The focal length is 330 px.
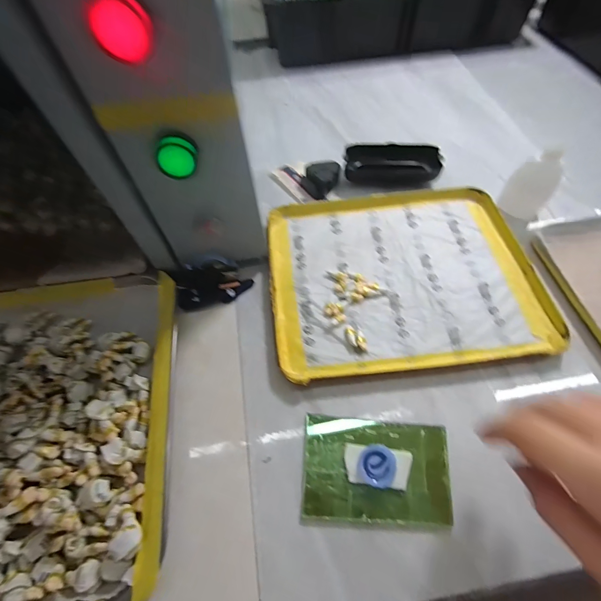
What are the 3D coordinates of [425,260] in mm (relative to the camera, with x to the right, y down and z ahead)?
(127, -41, 335)

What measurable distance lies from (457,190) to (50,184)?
462 millimetres

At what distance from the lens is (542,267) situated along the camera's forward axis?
310mm

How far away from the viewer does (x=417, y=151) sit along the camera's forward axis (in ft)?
1.280

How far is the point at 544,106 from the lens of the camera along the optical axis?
46.0 centimetres

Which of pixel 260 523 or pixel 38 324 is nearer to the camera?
pixel 260 523

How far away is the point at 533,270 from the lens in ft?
1.019

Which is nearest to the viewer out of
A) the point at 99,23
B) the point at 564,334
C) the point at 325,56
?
the point at 99,23

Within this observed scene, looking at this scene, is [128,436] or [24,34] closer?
[24,34]

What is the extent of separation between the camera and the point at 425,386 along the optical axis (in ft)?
0.897

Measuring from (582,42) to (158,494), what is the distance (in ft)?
2.637

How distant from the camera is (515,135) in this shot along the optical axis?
0.431m

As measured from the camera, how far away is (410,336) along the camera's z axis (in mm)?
293

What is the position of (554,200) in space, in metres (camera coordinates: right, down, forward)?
(0.279, -0.110, 0.360)

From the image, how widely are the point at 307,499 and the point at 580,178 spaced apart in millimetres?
445

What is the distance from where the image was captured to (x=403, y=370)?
0.275 metres

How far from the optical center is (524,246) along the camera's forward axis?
1.059 feet

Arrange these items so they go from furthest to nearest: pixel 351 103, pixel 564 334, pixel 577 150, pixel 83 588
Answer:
pixel 351 103
pixel 577 150
pixel 564 334
pixel 83 588

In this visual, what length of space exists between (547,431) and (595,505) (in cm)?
3.1

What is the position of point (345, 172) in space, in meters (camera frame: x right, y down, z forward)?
(0.054, -0.153, 0.394)

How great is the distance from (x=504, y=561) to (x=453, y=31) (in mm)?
692

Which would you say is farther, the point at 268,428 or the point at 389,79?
the point at 389,79

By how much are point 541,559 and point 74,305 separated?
419 mm
